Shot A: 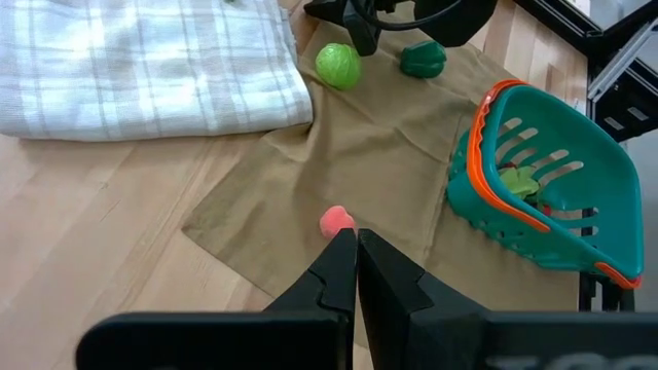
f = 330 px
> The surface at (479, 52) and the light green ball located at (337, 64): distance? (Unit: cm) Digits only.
28.6
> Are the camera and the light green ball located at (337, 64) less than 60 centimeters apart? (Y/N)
Y
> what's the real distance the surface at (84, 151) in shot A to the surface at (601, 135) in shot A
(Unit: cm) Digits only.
53.1
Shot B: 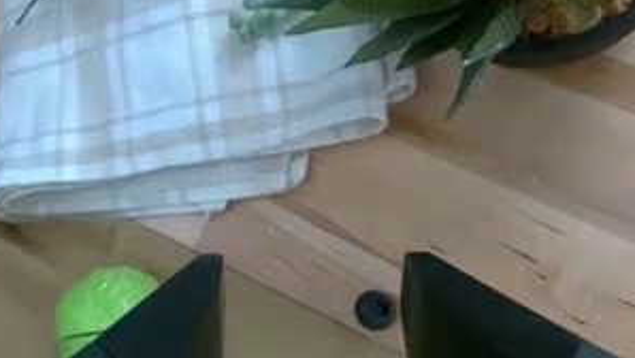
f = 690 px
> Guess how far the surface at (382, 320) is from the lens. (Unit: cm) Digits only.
27.3
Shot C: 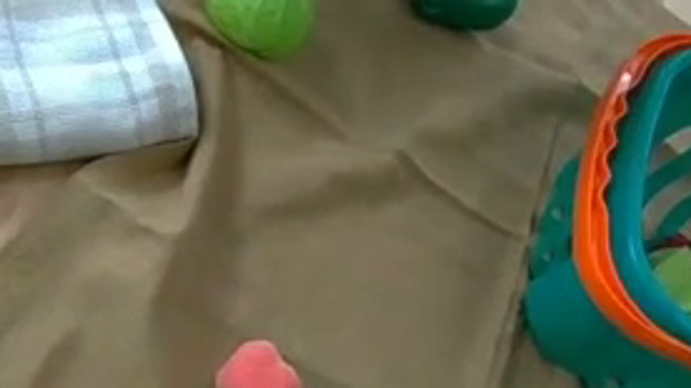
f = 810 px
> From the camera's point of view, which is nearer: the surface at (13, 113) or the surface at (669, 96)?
surface at (13, 113)
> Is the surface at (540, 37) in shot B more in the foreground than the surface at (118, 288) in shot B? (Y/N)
Y
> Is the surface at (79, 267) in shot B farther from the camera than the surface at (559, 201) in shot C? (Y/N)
N
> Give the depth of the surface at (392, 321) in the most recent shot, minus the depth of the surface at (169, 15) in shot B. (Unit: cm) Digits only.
6.2
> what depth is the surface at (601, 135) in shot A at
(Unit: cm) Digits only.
38.1
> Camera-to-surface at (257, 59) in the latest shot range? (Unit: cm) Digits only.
39.0
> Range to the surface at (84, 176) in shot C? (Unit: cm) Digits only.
32.1
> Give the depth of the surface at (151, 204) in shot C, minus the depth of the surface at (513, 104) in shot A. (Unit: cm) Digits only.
-5.0
